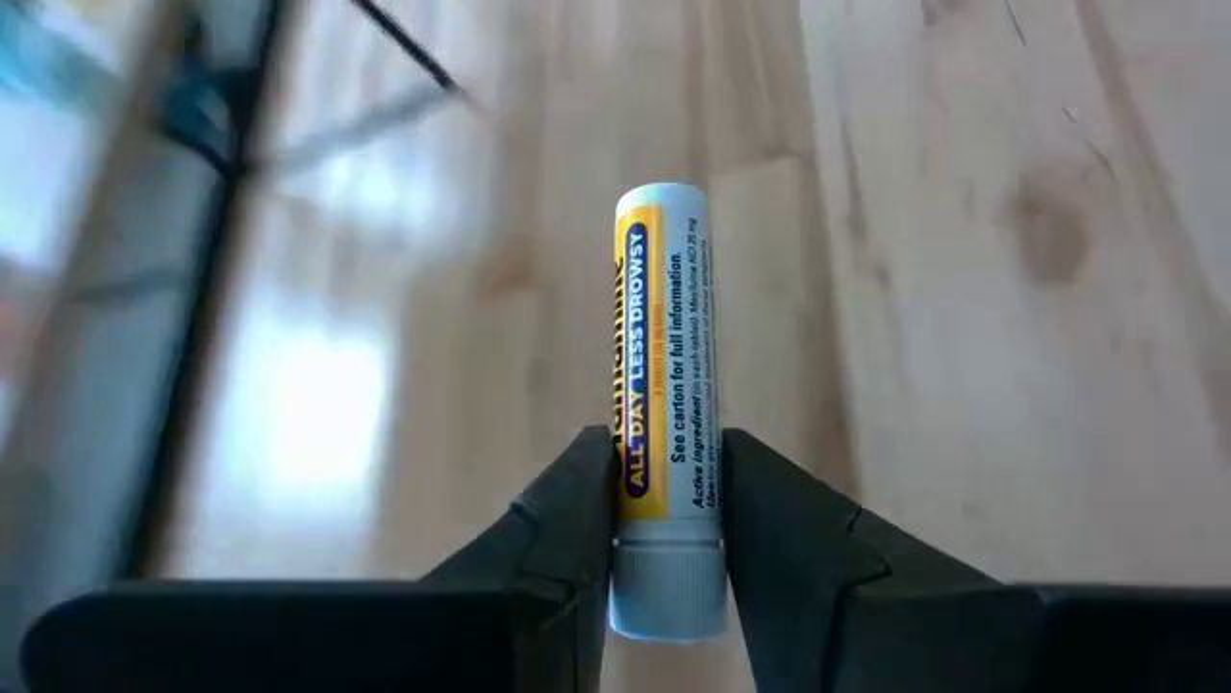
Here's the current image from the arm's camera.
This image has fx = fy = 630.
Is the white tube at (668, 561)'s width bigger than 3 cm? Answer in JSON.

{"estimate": false}

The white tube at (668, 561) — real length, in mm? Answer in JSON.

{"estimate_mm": 76}

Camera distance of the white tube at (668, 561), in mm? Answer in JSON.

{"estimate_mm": 90}

